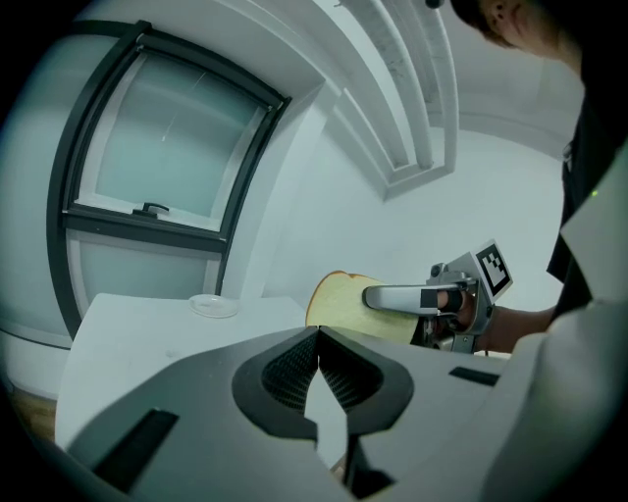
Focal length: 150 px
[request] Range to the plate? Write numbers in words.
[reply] forty-four centimetres
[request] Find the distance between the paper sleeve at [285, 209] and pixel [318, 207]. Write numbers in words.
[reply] no paper sleeve in this image
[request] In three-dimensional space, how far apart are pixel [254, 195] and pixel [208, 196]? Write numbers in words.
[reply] twenty-six centimetres
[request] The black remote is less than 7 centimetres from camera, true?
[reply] not in frame
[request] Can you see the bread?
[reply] yep
